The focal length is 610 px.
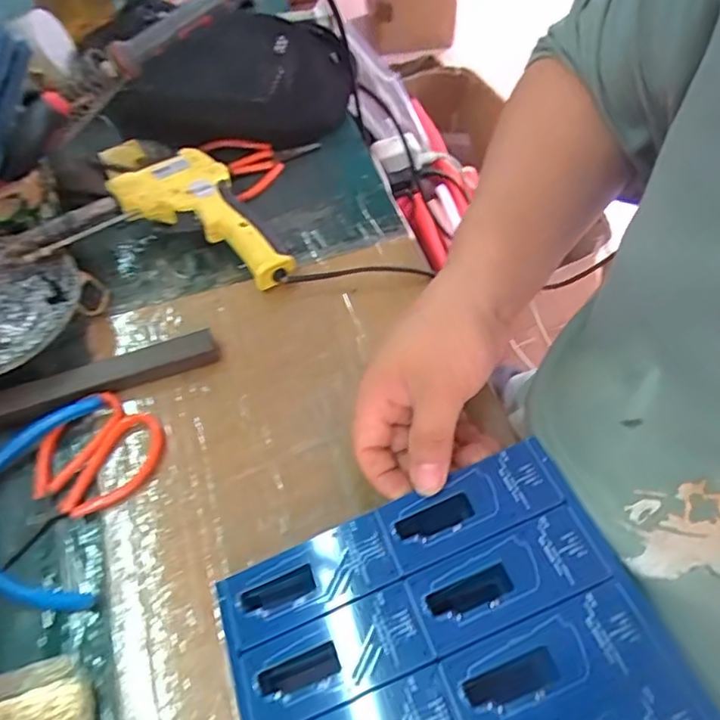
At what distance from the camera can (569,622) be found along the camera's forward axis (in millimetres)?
274

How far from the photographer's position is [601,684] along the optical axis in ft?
0.845

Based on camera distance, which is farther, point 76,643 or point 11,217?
point 11,217

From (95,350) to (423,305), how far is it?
25.0 cm

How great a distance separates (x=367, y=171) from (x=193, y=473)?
0.301 metres

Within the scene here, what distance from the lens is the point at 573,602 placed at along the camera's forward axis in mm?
279

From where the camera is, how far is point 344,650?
29.3 centimetres

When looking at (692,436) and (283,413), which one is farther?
(283,413)

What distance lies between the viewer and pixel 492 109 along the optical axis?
1111mm

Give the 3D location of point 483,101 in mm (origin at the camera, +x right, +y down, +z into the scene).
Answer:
(225, -470, 1102)

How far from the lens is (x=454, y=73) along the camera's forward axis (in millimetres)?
1067

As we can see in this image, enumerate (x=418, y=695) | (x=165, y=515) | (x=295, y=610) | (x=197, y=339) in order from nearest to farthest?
(x=418, y=695)
(x=295, y=610)
(x=165, y=515)
(x=197, y=339)

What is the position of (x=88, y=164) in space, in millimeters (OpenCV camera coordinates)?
(-236, -170, 527)

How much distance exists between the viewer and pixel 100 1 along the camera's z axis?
0.681 m

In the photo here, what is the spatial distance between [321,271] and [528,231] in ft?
0.524

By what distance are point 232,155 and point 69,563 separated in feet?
1.178

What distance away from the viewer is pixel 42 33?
55.4 cm

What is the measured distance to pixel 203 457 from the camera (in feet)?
1.277

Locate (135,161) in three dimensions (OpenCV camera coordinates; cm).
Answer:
(-19.9, -17.5, 53.5)

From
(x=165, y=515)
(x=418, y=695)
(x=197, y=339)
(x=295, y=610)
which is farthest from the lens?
(x=197, y=339)

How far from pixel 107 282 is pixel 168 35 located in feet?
0.625

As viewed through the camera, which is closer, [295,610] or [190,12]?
[295,610]

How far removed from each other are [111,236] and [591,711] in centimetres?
46.1
